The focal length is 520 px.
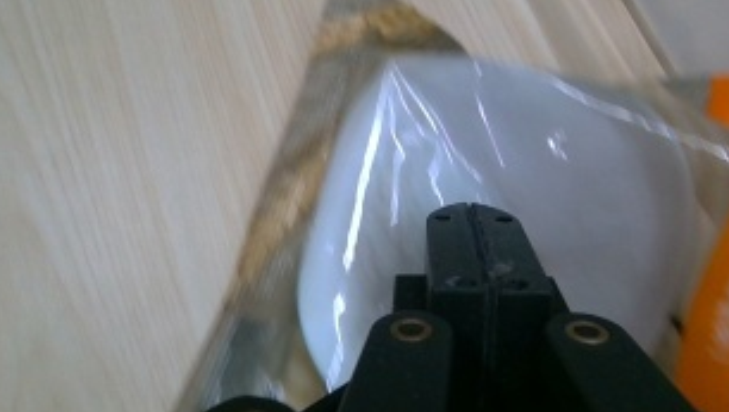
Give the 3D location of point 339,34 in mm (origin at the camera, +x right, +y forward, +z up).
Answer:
(-7, 159, 52)

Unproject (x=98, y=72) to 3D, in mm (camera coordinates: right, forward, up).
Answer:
(-75, 156, 38)

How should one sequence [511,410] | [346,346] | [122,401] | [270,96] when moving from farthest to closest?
[270,96] > [122,401] > [346,346] > [511,410]

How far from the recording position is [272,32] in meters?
0.159

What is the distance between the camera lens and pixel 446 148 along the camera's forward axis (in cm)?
12.9

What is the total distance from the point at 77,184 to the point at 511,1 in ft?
0.453

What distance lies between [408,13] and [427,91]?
4.2 centimetres

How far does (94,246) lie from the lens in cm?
14.0

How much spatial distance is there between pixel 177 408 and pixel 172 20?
11.0 cm

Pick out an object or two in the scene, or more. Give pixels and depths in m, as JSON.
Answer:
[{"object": "snack bag", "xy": [577, 172], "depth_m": 0.127}]

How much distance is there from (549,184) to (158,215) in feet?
0.335

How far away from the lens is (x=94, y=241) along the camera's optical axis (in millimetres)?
141

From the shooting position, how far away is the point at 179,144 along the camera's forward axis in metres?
0.149

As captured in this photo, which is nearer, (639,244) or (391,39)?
(639,244)

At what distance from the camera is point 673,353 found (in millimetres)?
117

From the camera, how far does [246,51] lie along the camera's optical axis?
15.7 cm

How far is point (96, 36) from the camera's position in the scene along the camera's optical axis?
0.522ft

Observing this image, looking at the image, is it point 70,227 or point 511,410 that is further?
point 70,227
